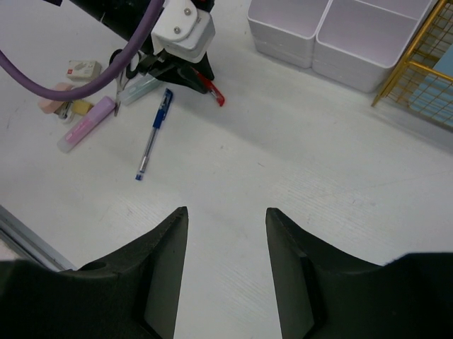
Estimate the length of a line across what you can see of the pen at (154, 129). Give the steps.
Physical size: about 14.7 cm
Edge pixels: (136, 179), (170, 90)
Size in pixels = sqrt((170 - 136)^2 + (179 - 90)^2) = 95 px
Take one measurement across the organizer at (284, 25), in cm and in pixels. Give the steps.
Physical size: about 9.0 cm
Edge pixels: (248, 12), (316, 33)
Size in pixels = sqrt((316 - 248)^2 + (33 - 12)^2) = 71 px
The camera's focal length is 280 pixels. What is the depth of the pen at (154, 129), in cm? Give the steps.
Distance from the camera = focal length * physical size / size in pixels = 280 * 14.7 / 95 = 43.3 cm
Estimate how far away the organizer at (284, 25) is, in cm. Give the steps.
Distance from the camera = focal length * physical size / size in pixels = 280 * 9.0 / 71 = 35.5 cm
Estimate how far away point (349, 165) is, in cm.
35.9
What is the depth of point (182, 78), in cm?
37.3
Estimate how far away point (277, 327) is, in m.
0.344
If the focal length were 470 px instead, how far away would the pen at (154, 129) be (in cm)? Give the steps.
Distance from the camera = focal length * physical size / size in pixels = 470 * 14.7 / 95 = 72.7 cm
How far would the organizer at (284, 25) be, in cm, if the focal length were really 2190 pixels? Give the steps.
Distance from the camera = focal length * physical size / size in pixels = 2190 * 9.0 / 71 = 277.6 cm
